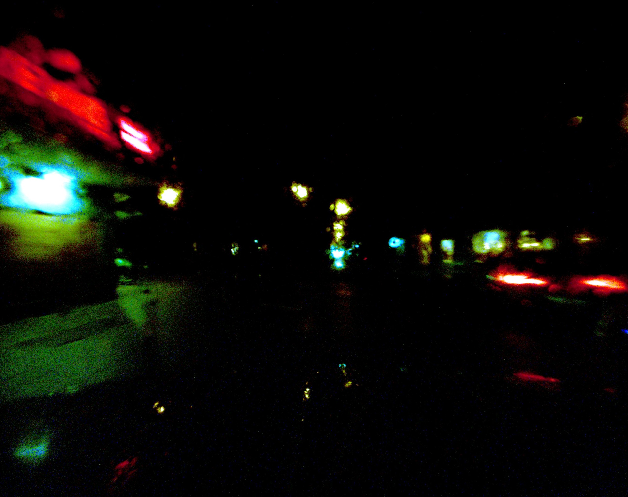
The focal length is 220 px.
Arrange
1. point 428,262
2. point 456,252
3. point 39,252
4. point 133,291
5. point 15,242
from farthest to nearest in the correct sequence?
point 428,262 > point 456,252 > point 133,291 > point 39,252 > point 15,242

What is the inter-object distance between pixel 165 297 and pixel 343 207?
108 feet

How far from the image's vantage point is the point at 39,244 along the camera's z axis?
203 inches

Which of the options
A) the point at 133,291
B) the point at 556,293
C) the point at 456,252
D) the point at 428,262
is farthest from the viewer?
the point at 428,262

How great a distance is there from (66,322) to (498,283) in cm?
1035

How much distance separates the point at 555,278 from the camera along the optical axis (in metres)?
4.20

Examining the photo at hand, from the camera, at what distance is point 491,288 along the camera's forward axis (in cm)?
568

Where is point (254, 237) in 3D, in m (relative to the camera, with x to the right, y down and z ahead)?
(-9.39, -2.08, 34.04)

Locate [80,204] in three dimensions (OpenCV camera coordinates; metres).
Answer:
(-6.38, -1.25, 5.98)

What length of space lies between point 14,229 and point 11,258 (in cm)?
62

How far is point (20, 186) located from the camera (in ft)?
15.9

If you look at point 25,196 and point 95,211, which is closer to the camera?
point 25,196

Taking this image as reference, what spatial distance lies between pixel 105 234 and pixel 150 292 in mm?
3356

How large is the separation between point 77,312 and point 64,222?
2373mm

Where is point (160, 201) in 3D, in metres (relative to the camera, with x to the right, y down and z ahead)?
(-32.00, -10.27, 45.75)

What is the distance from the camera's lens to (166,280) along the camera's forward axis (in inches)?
530

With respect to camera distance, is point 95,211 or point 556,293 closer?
point 556,293

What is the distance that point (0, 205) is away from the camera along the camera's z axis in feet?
14.9

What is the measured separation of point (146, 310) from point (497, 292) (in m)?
9.14

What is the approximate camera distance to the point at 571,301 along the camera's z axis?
404cm

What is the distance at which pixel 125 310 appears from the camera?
6.29 meters

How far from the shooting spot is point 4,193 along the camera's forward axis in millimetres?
4603

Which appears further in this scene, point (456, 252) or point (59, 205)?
point (456, 252)
